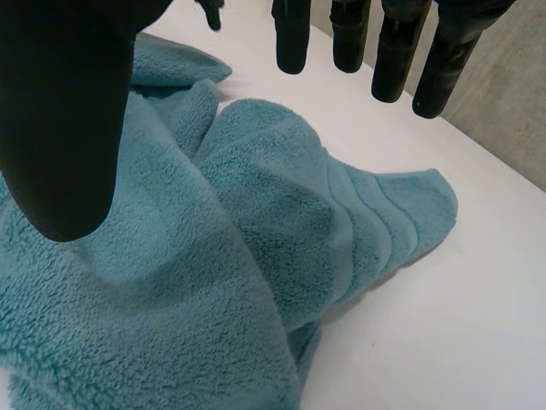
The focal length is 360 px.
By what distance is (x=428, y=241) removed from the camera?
370 millimetres

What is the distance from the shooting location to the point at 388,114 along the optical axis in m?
0.622

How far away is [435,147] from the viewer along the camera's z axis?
0.584 meters

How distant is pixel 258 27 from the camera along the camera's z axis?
2.345 ft

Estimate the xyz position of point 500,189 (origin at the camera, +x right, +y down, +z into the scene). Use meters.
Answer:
(0.350, -0.023, 0.544)

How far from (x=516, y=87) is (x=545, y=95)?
44 mm

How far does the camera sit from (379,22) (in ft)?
2.357

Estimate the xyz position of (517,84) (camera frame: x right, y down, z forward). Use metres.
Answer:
(0.400, -0.197, 0.573)

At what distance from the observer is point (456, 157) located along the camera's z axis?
579 mm

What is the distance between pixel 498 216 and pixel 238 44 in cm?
49.8

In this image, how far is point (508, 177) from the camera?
577 millimetres

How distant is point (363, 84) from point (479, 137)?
22.9cm

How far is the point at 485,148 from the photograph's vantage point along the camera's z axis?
2.050 ft

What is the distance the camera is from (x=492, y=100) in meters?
0.604

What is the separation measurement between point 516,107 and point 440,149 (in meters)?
0.146

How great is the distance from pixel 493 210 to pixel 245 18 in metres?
0.581

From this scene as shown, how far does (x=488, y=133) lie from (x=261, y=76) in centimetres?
40.9

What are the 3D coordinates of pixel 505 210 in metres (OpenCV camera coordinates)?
(0.334, 0.008, 0.508)
